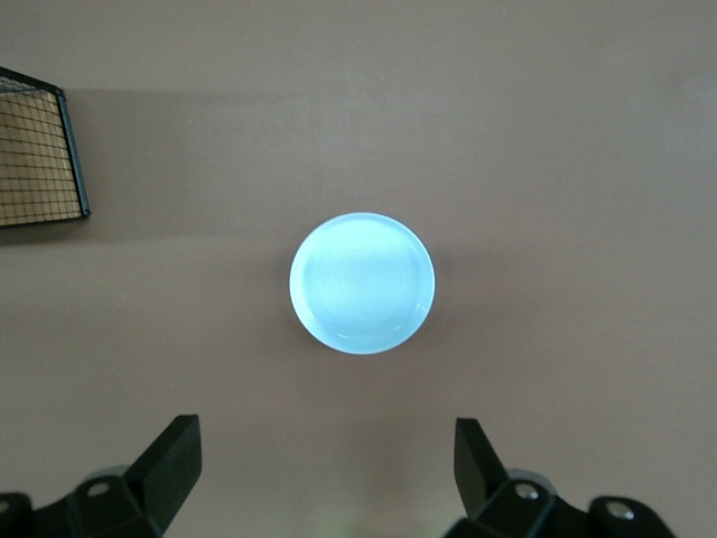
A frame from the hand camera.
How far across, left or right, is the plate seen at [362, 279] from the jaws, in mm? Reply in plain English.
With respect to the gripper tips, the lateral displacement of the plate seen at [362, 279] is 16 mm to the right.
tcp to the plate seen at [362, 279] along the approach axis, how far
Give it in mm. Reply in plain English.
Looking down the gripper's axis, the fingertips are behind the plate seen at [362, 279] by 407 mm.
